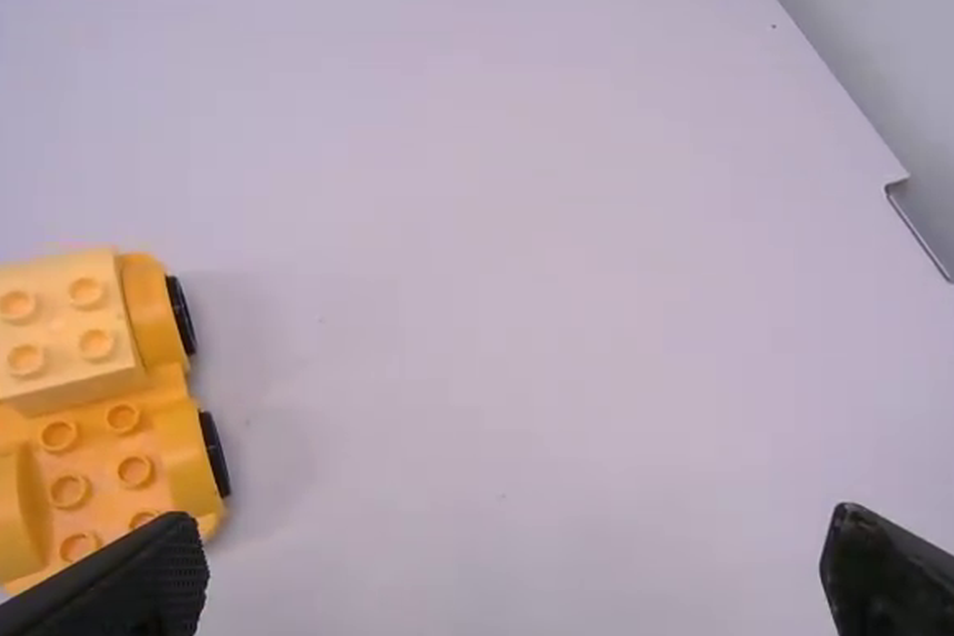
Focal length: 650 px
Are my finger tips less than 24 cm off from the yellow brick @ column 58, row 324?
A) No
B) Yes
B) Yes
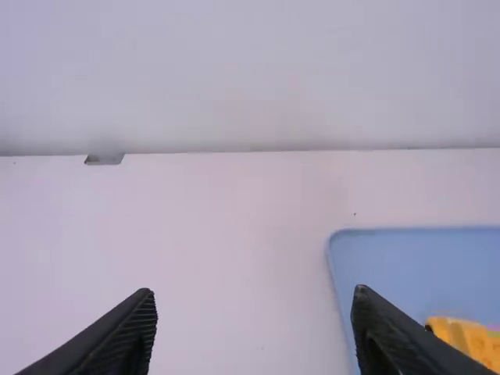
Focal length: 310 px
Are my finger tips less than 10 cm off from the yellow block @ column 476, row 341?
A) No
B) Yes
A) No
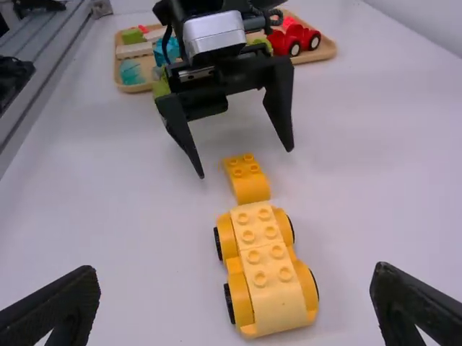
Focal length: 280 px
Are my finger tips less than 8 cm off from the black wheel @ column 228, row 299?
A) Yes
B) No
B) No
